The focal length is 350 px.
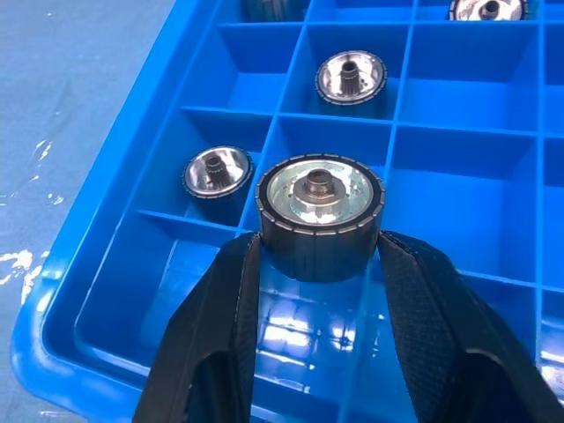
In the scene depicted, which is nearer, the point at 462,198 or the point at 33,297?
the point at 33,297

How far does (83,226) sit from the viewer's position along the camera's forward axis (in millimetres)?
127

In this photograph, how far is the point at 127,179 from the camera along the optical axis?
14.3 centimetres

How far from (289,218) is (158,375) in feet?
0.17

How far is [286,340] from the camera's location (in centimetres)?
14.5

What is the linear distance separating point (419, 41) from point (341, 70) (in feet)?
0.14

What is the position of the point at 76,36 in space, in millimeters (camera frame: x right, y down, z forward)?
(-174, -154, 294)

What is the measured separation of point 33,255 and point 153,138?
0.12m

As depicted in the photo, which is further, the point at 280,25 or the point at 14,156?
the point at 14,156

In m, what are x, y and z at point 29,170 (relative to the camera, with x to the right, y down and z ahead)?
(-0.176, -0.032, 0.241)

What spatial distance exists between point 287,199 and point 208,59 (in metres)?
0.12

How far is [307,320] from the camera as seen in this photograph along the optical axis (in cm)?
14.6

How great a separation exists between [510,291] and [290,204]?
79 millimetres

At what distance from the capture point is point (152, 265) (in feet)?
0.52

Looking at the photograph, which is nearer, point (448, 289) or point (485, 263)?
point (448, 289)

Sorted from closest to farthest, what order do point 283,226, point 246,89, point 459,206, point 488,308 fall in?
point 488,308 < point 283,226 < point 459,206 < point 246,89

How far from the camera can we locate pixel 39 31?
310 millimetres

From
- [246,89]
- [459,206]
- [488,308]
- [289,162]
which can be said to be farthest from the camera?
[246,89]

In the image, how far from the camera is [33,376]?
105 millimetres

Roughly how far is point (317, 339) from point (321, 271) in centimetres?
5.2

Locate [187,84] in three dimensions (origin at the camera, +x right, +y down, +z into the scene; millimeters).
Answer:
(-46, -66, 174)

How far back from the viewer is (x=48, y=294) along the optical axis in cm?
11.6

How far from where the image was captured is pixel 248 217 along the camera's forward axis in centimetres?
14.2
